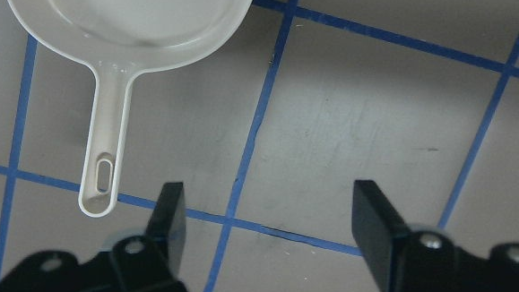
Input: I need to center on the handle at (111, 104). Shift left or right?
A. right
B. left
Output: B
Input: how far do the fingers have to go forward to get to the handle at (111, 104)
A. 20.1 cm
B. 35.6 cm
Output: A
